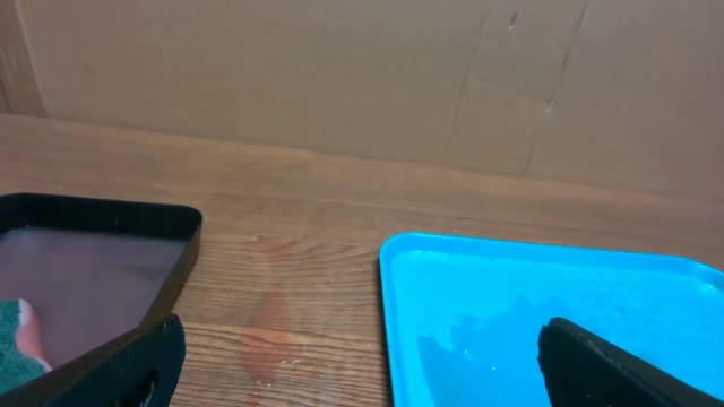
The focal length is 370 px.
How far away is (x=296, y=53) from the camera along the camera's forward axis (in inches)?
21.56

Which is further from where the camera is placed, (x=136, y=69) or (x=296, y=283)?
(x=136, y=69)

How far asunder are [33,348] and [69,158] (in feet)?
1.121

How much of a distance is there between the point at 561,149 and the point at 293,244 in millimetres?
482

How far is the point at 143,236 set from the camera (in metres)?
0.363

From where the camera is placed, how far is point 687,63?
54.2 cm

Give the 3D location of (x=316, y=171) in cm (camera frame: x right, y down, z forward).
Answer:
(-7.0, -5.0, 55.1)

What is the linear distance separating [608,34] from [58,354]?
28.32 inches

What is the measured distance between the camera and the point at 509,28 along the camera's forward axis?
52.7 centimetres

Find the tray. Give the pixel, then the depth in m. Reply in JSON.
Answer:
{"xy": [543, 305], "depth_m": 0.359}

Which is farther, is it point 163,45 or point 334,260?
point 163,45

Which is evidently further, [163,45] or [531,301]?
[163,45]

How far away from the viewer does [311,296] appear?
33.2 centimetres

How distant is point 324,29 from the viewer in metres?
0.532

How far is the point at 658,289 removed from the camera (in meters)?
0.404

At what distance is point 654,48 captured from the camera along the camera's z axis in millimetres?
533

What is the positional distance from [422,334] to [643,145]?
1.808ft

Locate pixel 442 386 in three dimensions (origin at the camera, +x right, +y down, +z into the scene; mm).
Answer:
(59, 134, 270)
